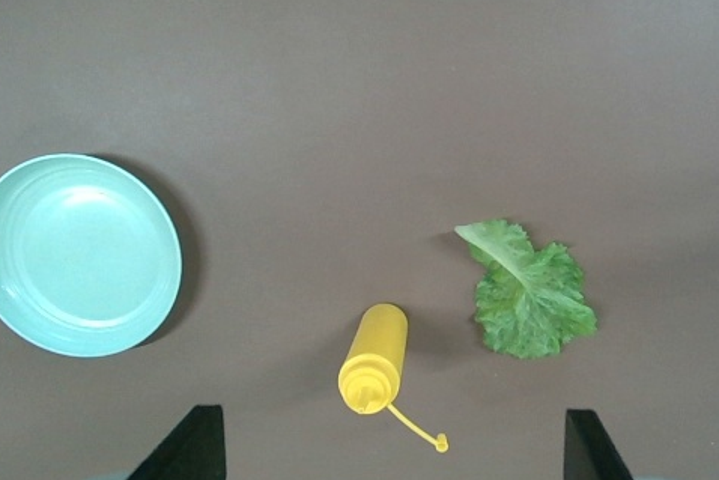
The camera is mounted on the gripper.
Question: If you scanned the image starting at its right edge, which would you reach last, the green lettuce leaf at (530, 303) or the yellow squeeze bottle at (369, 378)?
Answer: the yellow squeeze bottle

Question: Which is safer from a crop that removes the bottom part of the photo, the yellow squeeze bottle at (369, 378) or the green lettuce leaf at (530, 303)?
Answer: the green lettuce leaf

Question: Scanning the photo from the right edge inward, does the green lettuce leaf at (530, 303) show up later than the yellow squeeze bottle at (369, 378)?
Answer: no

